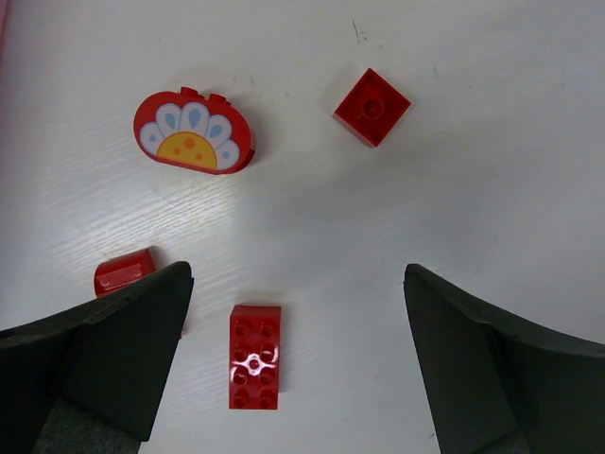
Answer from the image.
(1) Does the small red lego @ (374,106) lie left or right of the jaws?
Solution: Right
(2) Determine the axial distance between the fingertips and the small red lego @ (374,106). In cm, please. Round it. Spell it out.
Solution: Eleven centimetres
